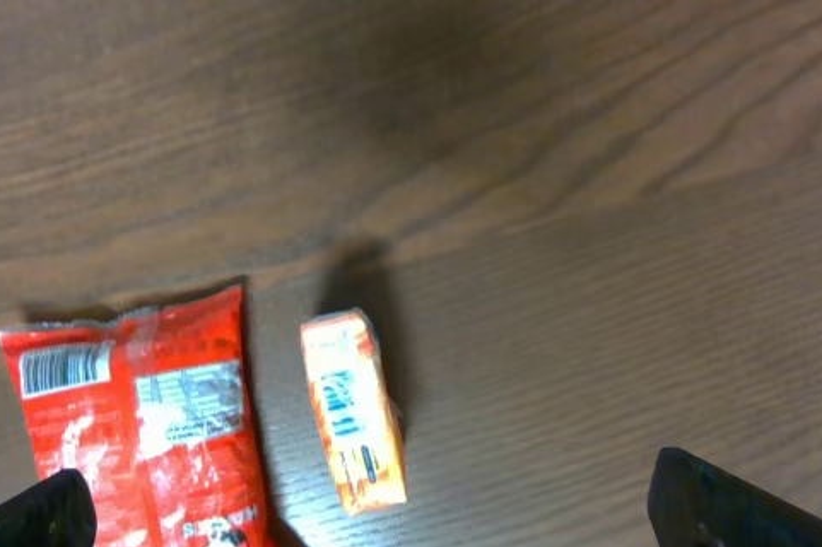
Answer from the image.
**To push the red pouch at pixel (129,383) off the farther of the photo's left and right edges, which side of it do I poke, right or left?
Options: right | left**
left

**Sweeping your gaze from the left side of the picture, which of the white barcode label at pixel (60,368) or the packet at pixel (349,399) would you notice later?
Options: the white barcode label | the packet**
the packet

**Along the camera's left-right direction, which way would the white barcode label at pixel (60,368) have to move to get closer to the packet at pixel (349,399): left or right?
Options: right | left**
right

